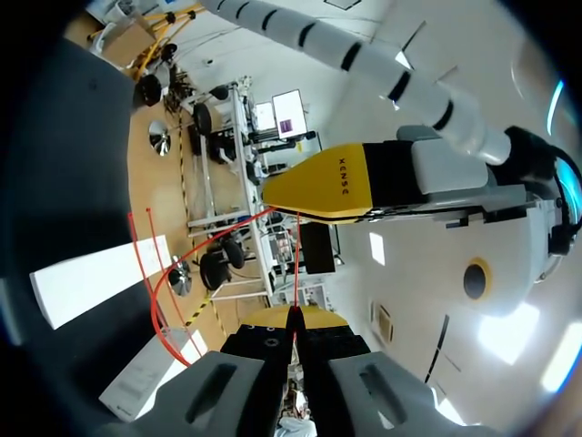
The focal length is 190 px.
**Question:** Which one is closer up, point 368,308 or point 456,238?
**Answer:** point 456,238

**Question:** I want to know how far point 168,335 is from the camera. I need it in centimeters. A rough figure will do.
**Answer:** 30

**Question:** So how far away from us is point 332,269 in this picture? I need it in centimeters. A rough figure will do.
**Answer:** 216

